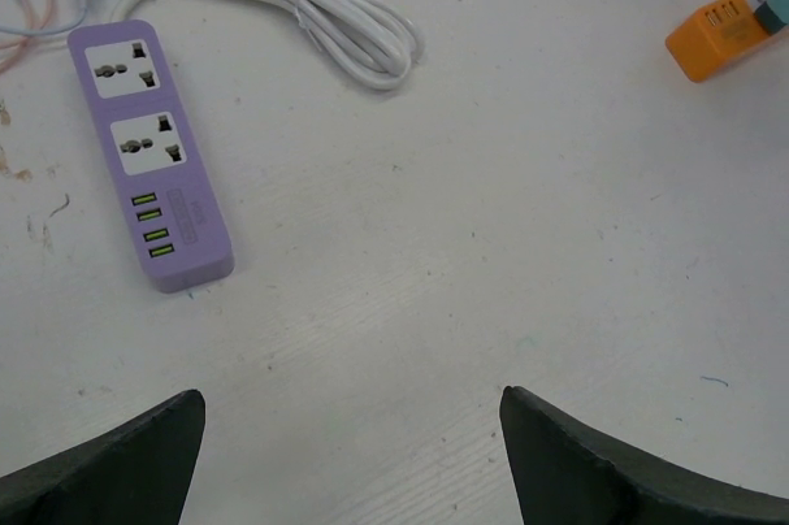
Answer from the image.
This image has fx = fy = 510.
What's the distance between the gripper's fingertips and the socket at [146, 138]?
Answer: ~220 mm
